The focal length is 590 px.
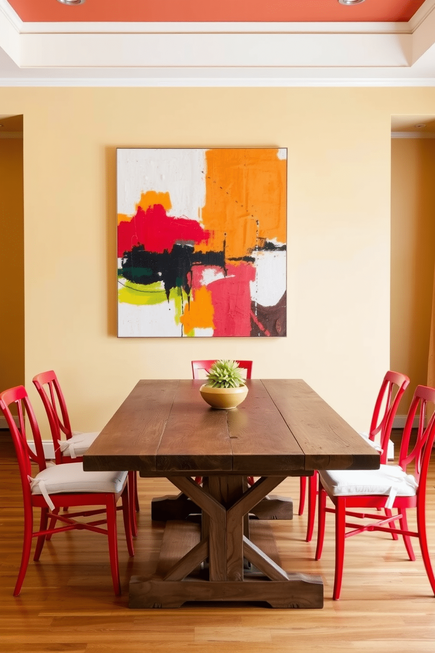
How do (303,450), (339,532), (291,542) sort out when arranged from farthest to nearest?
(291,542), (339,532), (303,450)

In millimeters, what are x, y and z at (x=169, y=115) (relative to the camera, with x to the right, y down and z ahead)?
(-375, -1650, 4590)

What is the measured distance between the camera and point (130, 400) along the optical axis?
122 inches

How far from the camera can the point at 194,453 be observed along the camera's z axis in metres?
2.08

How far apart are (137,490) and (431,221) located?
365 centimetres

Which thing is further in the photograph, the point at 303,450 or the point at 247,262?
the point at 247,262

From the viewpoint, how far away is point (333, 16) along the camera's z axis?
4.21 m

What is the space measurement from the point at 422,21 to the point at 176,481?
3607 mm

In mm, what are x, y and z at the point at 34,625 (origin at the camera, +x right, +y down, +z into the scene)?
(-735, 1198, 2357)

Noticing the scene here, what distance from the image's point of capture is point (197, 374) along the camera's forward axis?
404 centimetres

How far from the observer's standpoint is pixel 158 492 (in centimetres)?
398

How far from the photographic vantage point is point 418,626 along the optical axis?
235 cm

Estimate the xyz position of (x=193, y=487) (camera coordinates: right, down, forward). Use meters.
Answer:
(-0.10, 0.66, 2.42)

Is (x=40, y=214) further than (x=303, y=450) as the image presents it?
Yes

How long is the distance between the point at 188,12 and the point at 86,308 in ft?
7.51

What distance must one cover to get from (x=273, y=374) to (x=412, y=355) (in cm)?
165

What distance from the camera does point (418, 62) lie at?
425 centimetres

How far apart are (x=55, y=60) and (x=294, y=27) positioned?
5.83 feet

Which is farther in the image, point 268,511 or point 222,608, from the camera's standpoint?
point 268,511

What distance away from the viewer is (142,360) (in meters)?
4.68

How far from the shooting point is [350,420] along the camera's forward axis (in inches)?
185

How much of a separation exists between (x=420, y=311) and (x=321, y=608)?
3.67 m

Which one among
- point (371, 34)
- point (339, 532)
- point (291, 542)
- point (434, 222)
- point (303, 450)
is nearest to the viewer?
point (303, 450)
